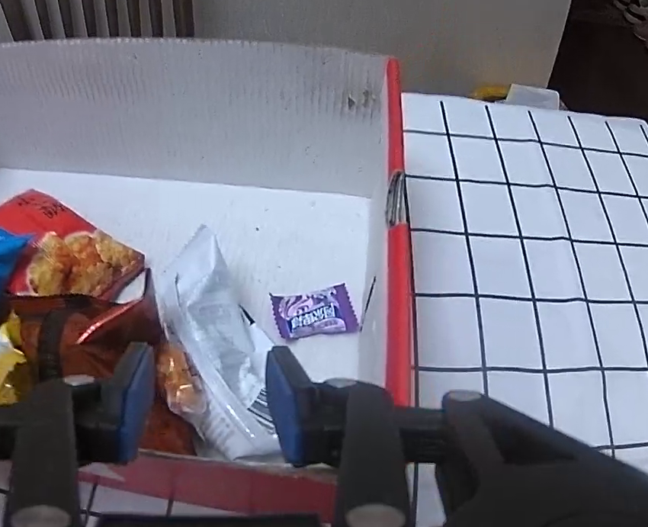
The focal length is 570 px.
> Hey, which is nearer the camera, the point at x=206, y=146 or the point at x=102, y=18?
The point at x=206, y=146 is closer to the camera.
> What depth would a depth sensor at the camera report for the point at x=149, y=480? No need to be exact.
It's about 20 cm away.
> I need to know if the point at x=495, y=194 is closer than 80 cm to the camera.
yes
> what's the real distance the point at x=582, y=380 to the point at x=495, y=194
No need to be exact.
Roughly 14 cm in a straight line.
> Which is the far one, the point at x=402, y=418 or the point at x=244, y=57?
Farther: the point at x=244, y=57
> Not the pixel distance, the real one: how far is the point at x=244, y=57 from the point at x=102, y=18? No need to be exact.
It's about 89 cm.
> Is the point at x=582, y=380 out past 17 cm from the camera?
yes
